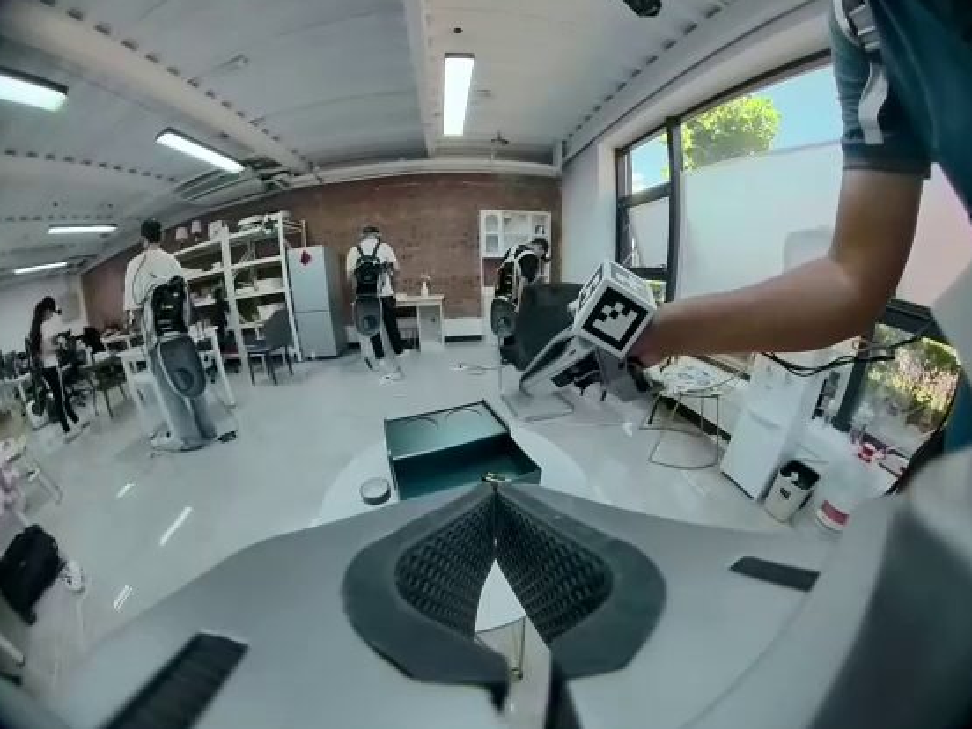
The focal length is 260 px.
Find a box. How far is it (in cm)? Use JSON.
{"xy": [456, 448], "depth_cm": 50.4}
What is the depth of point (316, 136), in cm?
243.8
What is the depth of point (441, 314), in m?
3.845
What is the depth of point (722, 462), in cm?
132.1
